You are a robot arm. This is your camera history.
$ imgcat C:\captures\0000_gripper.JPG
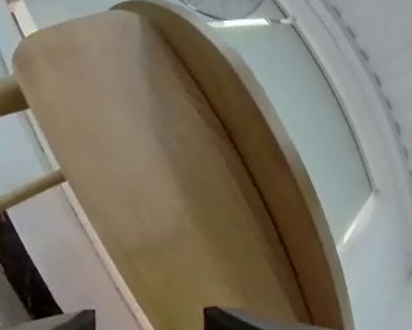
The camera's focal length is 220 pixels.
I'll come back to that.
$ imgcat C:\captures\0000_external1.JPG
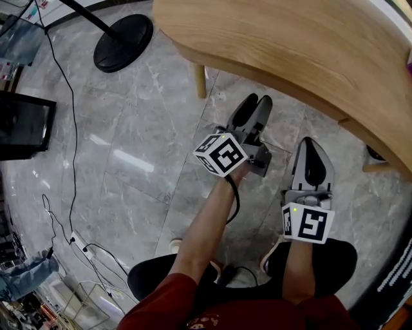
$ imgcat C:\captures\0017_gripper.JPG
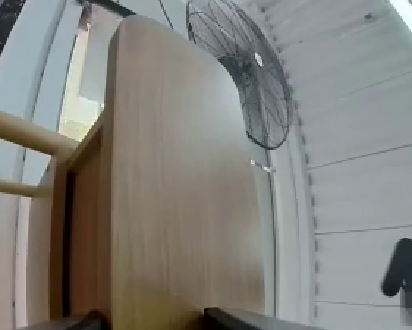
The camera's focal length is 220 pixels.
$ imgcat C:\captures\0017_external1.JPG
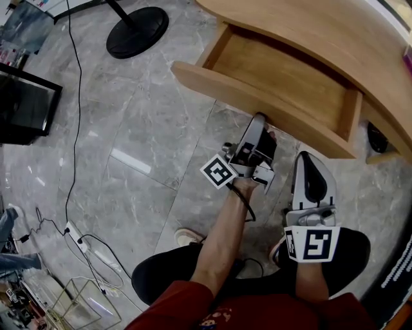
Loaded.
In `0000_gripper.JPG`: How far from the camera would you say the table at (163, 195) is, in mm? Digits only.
134
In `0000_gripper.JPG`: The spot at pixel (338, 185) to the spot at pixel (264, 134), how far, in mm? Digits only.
1817
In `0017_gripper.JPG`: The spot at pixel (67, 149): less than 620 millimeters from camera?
Yep
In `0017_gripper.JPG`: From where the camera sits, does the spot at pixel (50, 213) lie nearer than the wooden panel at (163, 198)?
Nope
